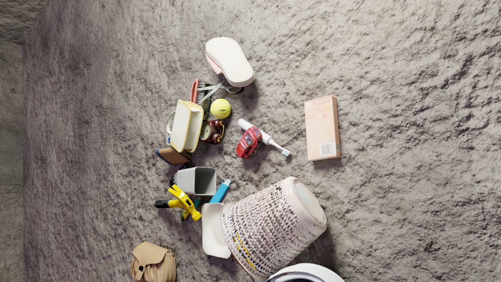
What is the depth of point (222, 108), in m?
1.13
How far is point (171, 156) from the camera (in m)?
1.28
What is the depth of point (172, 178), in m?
1.28
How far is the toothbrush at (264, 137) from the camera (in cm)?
104.9
